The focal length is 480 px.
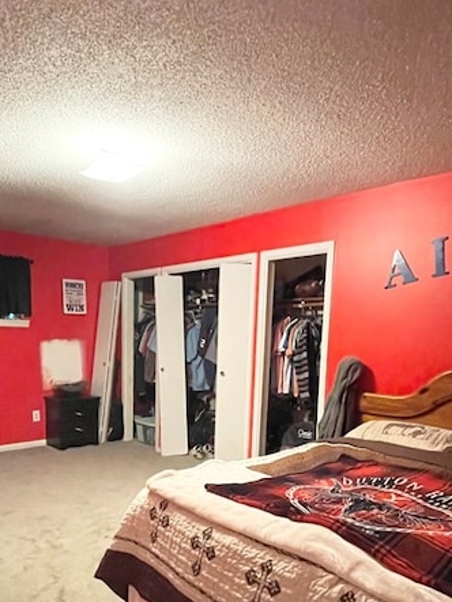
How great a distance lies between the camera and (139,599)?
177 centimetres

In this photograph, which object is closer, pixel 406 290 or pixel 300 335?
pixel 406 290

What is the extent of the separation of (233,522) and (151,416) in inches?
160

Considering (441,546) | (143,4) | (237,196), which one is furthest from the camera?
(237,196)

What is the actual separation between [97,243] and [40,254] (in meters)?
0.69

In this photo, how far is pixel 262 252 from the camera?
430 cm

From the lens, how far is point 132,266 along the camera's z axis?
5.56 meters

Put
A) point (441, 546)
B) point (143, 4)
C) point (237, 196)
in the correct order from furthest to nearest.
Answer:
point (237, 196), point (143, 4), point (441, 546)

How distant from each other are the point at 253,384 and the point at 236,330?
1.73ft

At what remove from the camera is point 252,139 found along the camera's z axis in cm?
279

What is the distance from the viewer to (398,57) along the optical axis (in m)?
2.02

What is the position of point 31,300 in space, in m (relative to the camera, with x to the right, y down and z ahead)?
(-2.10, 0.03, 5.10)

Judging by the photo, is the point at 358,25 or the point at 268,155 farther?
the point at 268,155

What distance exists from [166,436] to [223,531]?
336cm

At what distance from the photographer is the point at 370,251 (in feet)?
11.9

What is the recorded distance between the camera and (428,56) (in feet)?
6.63

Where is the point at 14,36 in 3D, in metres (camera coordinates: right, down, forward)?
(-0.75, -0.88, 1.86)

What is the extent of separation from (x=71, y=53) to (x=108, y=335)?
387 centimetres

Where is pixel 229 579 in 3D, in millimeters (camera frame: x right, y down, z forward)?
(14, 958, 1471)

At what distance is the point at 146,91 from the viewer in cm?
225

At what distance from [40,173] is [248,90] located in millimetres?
1639

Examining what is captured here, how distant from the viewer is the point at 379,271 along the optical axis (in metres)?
3.57

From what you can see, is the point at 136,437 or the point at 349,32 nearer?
the point at 349,32
